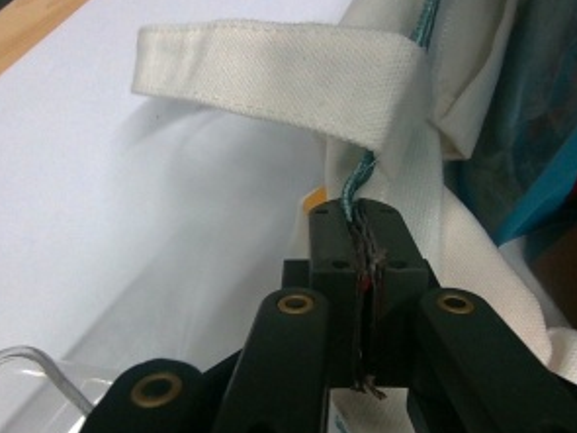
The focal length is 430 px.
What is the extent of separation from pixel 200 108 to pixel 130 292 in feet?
0.315

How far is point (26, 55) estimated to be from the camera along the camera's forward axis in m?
0.251

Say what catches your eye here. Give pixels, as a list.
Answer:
- white tote bag [288,77]

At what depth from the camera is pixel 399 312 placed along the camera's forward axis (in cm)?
7.9

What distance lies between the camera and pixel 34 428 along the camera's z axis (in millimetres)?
165

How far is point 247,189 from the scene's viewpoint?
0.194m

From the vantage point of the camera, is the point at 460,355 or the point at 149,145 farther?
the point at 149,145

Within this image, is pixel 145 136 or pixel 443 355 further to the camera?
pixel 145 136

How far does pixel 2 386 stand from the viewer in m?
0.174

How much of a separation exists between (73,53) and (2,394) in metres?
0.178

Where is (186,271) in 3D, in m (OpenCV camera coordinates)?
(-0.043, 0.023, 0.182)

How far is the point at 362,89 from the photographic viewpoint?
0.090 meters

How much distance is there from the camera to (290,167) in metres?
0.196

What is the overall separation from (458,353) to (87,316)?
16.4 centimetres

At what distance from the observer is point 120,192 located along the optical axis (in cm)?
20.3

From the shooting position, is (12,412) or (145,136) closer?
(12,412)

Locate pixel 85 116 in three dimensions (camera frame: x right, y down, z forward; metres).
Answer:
(-0.105, -0.052, 0.226)

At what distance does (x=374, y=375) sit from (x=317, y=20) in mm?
203
